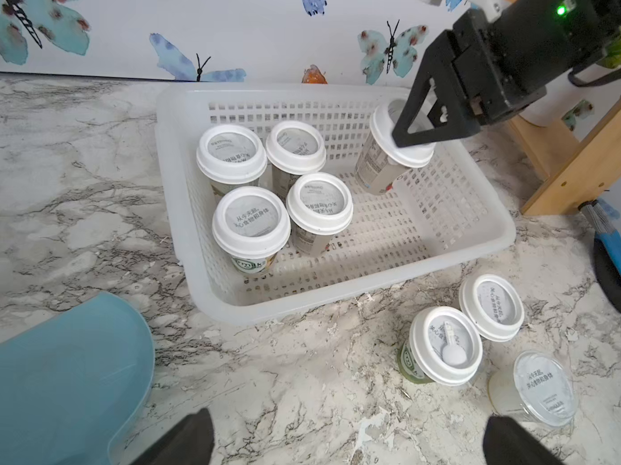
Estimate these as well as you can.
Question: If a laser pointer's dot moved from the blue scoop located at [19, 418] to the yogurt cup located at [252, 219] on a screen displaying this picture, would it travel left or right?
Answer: right

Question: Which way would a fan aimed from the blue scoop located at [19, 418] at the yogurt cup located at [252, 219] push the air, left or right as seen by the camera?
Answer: right

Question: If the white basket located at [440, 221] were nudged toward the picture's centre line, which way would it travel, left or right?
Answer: left

